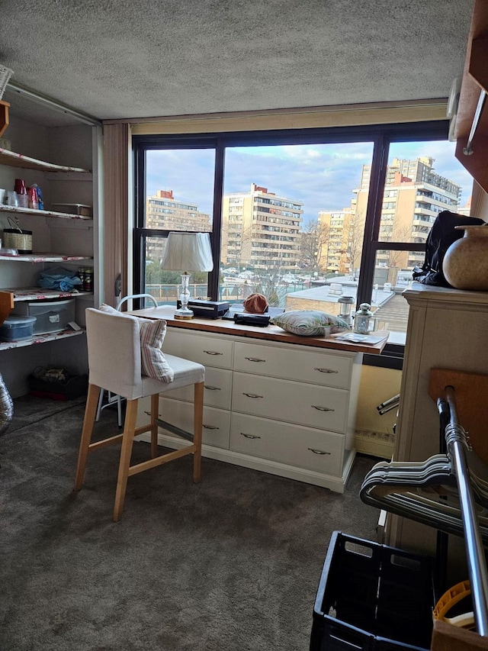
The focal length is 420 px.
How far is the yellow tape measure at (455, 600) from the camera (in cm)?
110.6
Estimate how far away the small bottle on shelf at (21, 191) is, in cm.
326.2
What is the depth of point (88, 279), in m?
3.73
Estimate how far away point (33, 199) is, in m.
3.34
